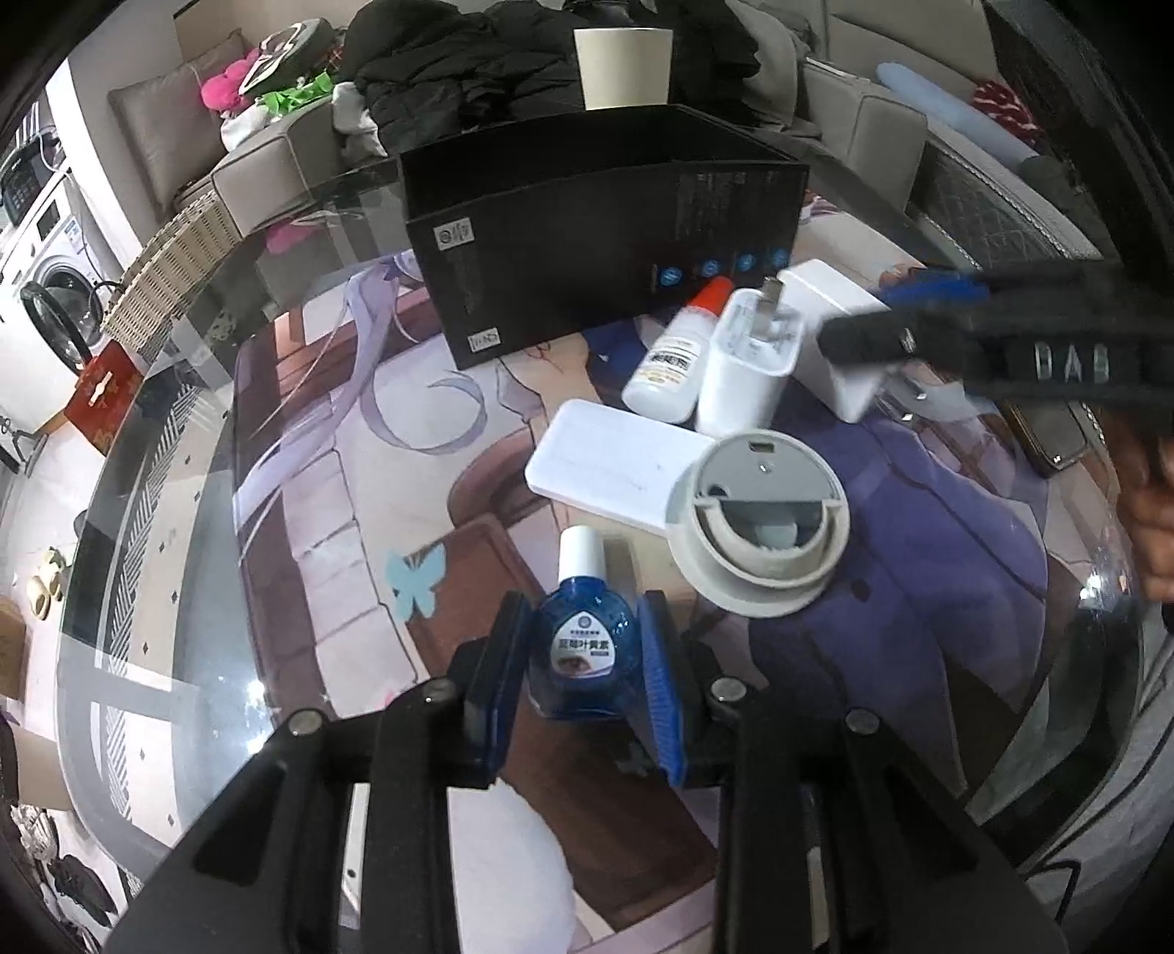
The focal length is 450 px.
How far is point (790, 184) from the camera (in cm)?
15.2
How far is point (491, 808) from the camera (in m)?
0.101
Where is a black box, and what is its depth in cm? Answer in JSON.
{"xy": [552, 227], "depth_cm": 14.2}
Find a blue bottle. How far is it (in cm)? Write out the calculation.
Position in the image: (585, 647)
Edge pixels: (535, 623), (635, 623)
Size in pixels = 635 − 535 = 100 px
Actual size ≈ 2.5 cm
Depth = focal length × actual size ÷ size in pixels = 450 × 2.5 ÷ 100 = 11.2 cm
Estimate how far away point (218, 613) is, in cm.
13.2
